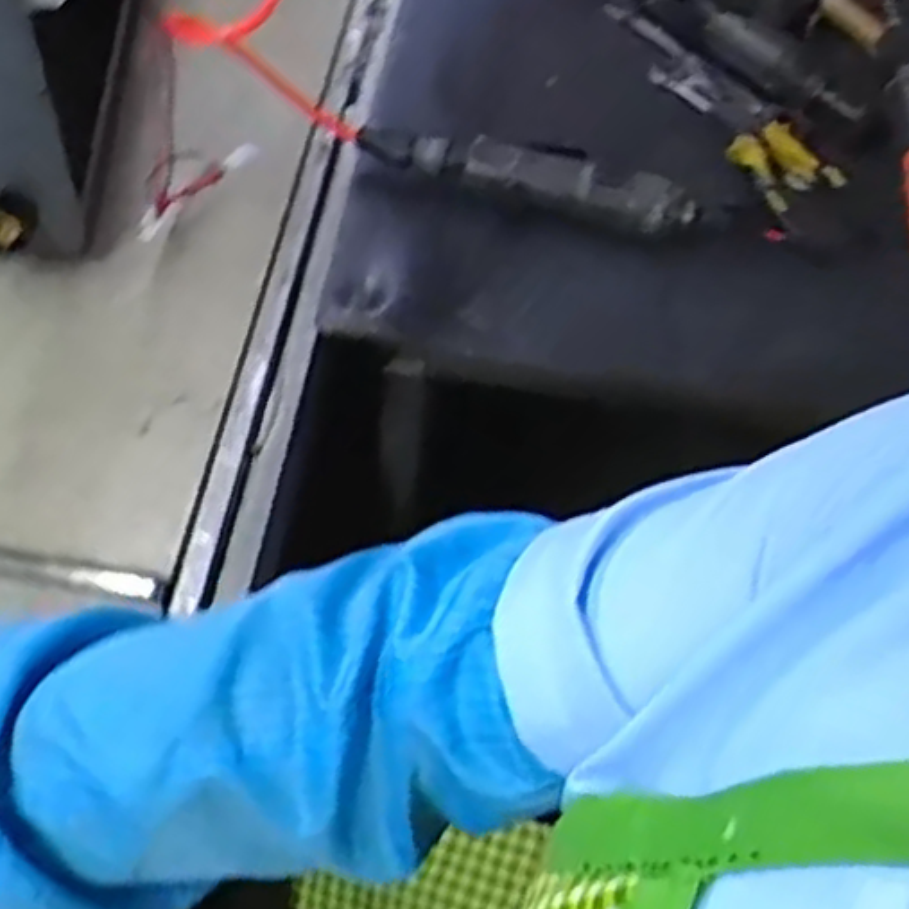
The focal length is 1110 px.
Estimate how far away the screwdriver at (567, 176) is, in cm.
74.0
